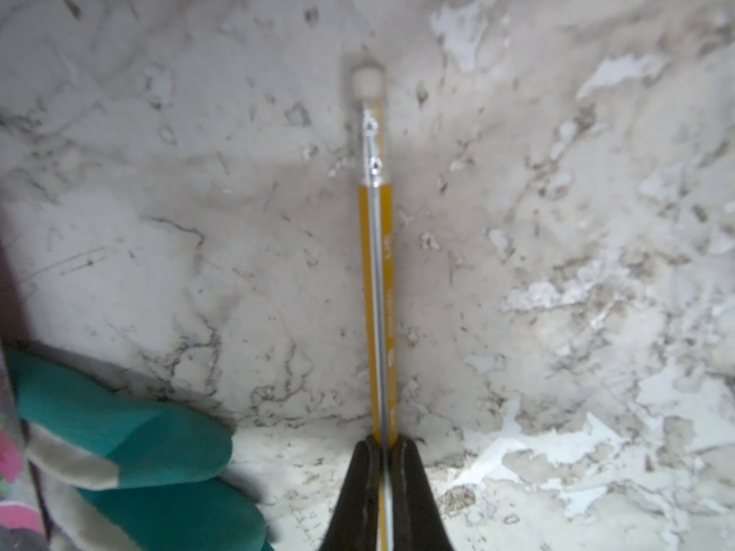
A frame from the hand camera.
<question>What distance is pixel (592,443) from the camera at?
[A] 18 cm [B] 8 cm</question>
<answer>[B] 8 cm</answer>
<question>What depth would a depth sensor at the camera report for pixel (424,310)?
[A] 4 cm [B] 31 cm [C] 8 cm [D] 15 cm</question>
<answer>[C] 8 cm</answer>
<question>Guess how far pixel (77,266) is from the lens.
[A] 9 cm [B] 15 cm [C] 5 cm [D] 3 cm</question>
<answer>[A] 9 cm</answer>
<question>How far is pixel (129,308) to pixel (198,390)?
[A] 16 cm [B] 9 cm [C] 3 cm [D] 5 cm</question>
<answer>[C] 3 cm</answer>
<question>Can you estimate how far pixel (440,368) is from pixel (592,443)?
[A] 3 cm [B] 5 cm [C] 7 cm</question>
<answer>[B] 5 cm</answer>
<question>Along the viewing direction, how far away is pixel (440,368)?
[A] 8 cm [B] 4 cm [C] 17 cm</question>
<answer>[A] 8 cm</answer>
